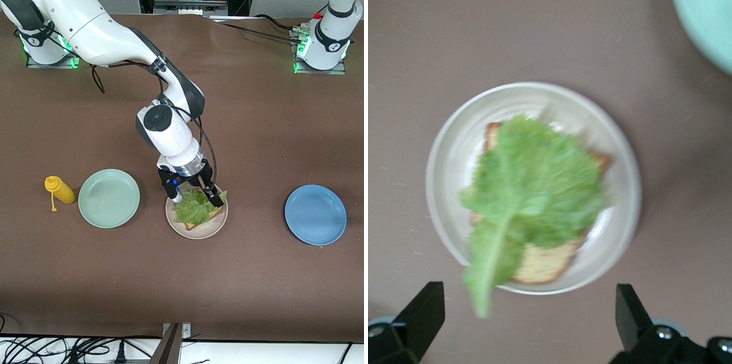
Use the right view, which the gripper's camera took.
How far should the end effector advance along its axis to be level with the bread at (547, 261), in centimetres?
Approximately 10.7 centimetres.
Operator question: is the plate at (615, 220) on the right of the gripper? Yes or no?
yes
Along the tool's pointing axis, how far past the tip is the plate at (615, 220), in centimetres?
Something like 10.6 centimetres.
